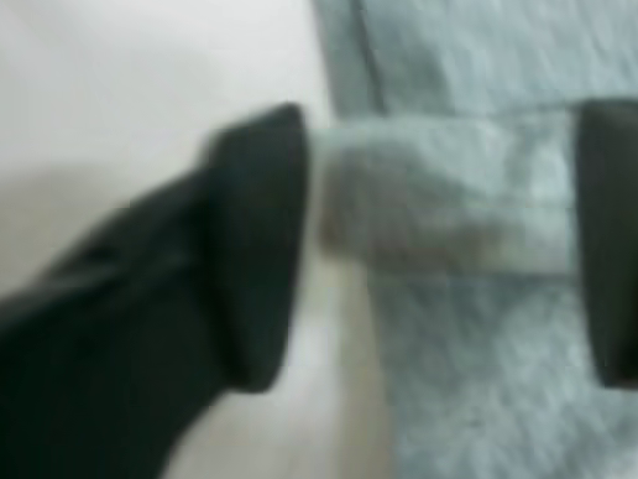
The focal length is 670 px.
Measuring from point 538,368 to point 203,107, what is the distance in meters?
0.114

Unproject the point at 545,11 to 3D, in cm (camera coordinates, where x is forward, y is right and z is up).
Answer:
(15.7, 5.6, 5.7)

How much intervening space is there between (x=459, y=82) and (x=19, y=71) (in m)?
0.131

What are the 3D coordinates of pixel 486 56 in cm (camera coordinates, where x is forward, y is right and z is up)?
(16.3, 4.2, 4.6)

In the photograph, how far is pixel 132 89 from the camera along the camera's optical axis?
0.658 feet

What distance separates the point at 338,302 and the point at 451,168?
0.046 m

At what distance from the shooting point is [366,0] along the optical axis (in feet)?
0.571

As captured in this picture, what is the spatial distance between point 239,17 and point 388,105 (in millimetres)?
50

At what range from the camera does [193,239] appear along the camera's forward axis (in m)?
0.091

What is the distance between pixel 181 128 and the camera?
7.70 inches

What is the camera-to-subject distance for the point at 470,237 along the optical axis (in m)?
0.167

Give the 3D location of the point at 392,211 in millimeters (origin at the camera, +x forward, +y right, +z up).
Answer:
(173, 19, 7)

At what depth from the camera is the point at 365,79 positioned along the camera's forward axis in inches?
6.89

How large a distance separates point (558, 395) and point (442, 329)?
0.033 m

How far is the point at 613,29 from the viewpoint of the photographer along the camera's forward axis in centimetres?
15.1

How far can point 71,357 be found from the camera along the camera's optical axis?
0.073 metres

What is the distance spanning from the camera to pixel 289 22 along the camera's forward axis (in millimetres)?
183
